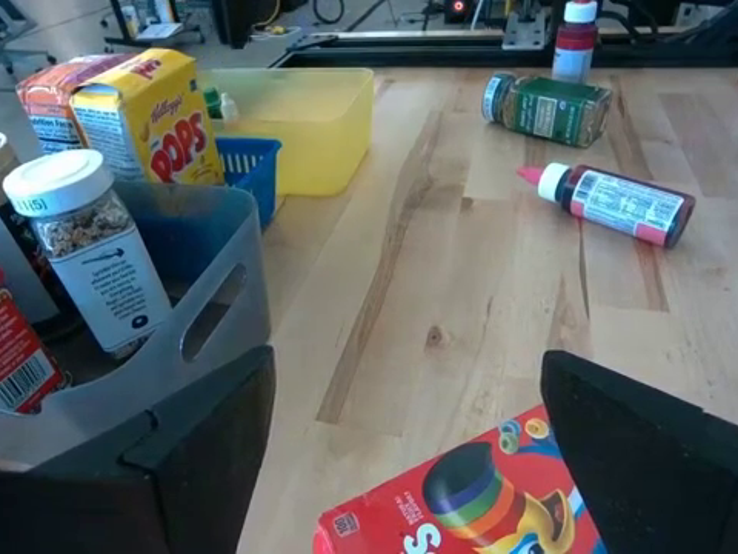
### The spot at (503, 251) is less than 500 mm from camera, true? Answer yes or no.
yes

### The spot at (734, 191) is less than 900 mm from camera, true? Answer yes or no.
yes

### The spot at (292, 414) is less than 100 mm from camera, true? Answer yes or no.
no

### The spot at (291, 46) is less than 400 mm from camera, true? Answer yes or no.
no

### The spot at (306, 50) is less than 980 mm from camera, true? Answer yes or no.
yes

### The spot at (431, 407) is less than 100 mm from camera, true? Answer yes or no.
no

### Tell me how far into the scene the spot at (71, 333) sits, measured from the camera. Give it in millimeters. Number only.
296

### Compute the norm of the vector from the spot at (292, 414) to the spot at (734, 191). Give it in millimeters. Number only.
361

